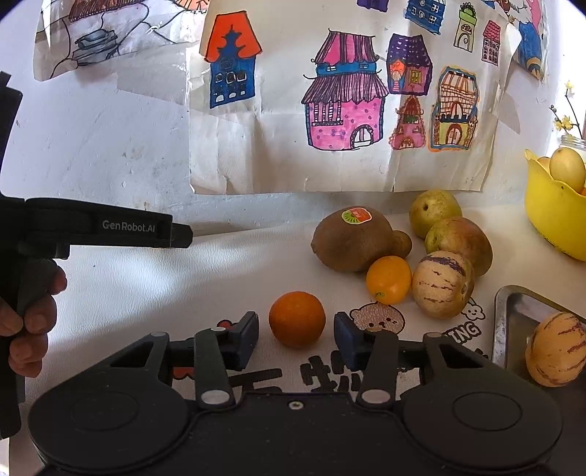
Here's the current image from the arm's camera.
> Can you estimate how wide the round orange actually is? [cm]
The real width of the round orange is roughly 3.2 cm.
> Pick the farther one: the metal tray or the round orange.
Comparing the metal tray with the round orange, the object at greater depth is the metal tray.
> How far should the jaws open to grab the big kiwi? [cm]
To grasp the big kiwi, the gripper must open about 5.9 cm.
